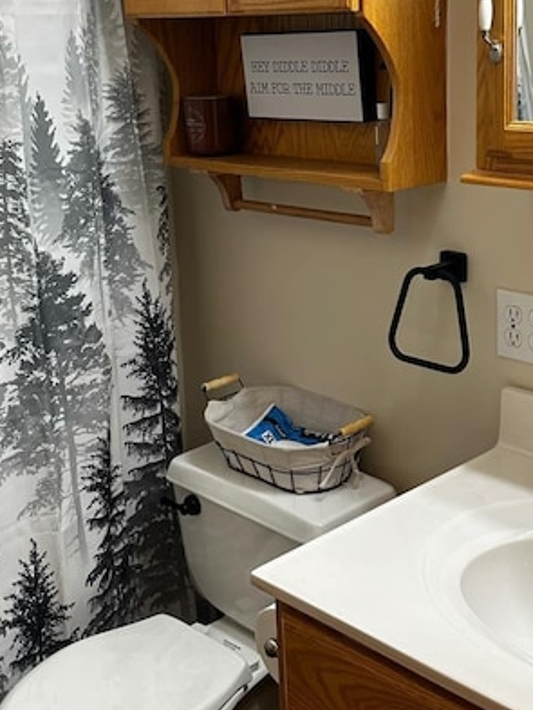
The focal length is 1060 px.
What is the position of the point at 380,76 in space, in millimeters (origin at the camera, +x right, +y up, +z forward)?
(181, 443, 1647)

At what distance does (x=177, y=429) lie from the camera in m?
2.20

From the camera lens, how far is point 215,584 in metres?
2.04

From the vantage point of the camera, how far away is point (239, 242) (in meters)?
2.09

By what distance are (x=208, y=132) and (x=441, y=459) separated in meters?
0.72

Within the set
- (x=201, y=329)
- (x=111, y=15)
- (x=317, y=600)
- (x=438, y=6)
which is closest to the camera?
(x=317, y=600)

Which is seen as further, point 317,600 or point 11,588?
point 11,588

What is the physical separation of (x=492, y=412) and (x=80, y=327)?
0.77 meters

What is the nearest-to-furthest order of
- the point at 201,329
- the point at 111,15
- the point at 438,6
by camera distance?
the point at 438,6 → the point at 111,15 → the point at 201,329

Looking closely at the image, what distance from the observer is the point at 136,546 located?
2189 mm

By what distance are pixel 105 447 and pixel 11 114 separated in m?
0.66

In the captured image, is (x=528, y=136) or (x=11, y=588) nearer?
(x=528, y=136)

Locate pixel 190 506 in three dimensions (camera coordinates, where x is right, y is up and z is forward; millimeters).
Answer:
(-139, -281, 2029)

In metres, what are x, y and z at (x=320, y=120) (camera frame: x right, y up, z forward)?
(0.09, 0.39, 1.74)

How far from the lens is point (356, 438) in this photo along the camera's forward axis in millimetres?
1839

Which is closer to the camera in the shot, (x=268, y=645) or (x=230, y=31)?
(x=268, y=645)

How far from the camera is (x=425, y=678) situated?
46.8 inches

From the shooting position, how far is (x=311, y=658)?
1.35m

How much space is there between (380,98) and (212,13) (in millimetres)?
303

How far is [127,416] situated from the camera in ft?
6.88

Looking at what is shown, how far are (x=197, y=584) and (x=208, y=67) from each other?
991 mm

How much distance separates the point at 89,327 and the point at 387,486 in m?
0.62

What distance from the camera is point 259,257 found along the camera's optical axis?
205cm
